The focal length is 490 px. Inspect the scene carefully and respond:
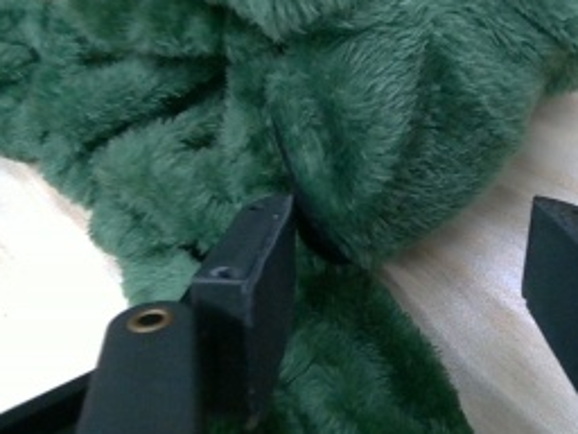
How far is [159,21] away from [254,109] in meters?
0.03

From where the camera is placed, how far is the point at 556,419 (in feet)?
0.35

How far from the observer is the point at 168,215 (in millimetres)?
124

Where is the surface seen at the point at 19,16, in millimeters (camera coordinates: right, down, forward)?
(-90, -68, 176)

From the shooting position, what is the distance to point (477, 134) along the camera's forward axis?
0.09 metres

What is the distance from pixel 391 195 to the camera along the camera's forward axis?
3.67 inches

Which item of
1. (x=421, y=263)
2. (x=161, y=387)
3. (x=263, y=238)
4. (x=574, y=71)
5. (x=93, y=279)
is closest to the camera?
(x=161, y=387)

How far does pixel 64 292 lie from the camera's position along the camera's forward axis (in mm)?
157

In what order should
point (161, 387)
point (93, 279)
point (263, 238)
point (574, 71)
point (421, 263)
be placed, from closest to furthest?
point (161, 387) → point (263, 238) → point (574, 71) → point (421, 263) → point (93, 279)

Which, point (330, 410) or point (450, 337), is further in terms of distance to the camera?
point (450, 337)

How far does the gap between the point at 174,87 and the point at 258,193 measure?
53mm

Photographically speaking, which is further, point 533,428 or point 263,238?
point 533,428

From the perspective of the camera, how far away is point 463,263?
12.7 cm

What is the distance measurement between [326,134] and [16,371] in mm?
114

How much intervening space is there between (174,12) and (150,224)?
5.3 centimetres

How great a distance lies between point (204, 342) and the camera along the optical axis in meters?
0.07

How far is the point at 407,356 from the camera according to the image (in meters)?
0.09

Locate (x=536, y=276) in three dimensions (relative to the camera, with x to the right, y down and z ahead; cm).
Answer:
(4.6, 1.1, 8.6)

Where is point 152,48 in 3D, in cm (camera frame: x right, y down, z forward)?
(-3.2, -4.0, 12.1)

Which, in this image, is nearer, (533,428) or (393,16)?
(393,16)

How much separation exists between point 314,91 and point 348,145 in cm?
1.3

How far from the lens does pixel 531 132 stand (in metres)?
0.14

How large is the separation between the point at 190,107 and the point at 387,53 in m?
0.07
